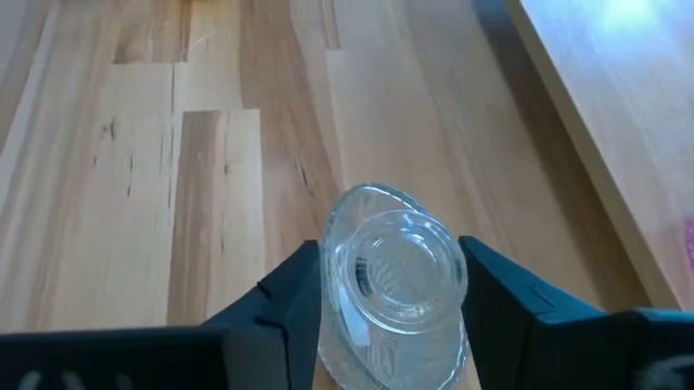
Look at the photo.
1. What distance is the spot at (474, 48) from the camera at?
25.5 centimeters
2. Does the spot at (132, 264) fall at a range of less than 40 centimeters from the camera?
yes
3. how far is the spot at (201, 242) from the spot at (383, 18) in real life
20.1 centimeters
